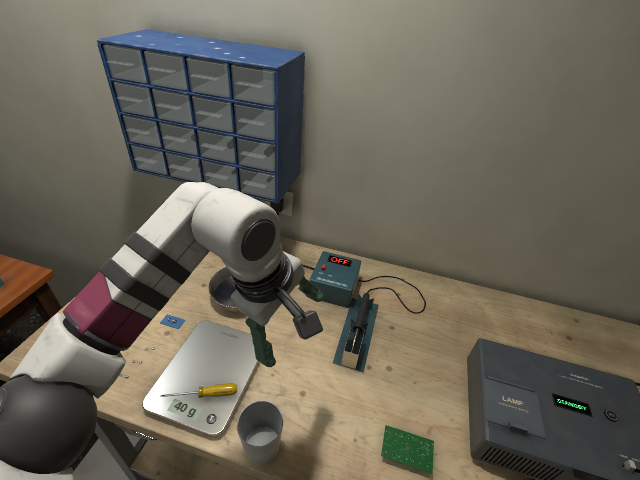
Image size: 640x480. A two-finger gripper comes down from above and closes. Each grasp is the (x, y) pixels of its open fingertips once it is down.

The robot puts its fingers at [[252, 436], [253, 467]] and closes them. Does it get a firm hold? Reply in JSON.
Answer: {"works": true}

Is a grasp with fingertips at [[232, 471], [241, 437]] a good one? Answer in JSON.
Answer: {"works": false, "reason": "blocked"}

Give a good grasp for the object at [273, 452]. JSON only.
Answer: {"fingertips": [[237, 458], [286, 442]]}

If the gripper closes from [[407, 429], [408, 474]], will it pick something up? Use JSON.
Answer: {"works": true}

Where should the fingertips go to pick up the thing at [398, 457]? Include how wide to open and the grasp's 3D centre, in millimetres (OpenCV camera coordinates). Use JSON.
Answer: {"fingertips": [[405, 474], [409, 430]], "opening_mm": 78, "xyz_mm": [160, 385, 645]}

